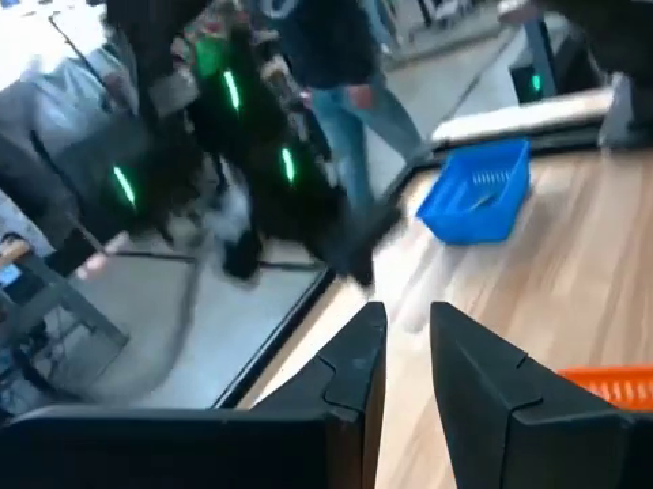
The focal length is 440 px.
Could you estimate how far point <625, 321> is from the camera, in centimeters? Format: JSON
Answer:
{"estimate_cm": 34.6}
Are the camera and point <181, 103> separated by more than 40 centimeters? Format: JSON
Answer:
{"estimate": false}
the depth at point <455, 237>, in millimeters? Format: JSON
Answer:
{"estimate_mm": 540}
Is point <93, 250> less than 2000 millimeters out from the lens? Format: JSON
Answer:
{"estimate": false}
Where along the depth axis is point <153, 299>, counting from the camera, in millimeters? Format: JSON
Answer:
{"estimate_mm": 3307}
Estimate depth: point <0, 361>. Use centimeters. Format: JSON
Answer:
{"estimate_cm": 275.6}
